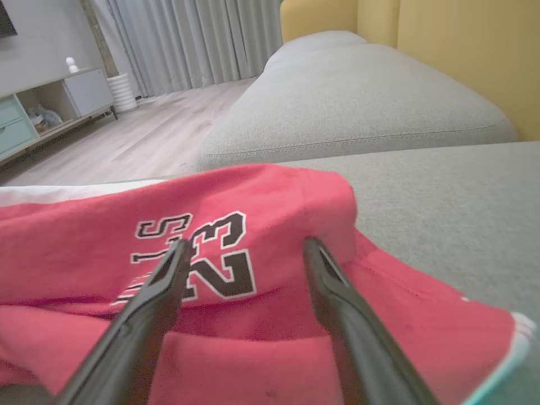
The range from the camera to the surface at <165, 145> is 172.7 cm.
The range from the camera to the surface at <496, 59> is 55.8 cm.
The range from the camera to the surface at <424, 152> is 31.2 cm.
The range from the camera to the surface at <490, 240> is 17.4 cm.
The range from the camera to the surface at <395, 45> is 133.0 cm.
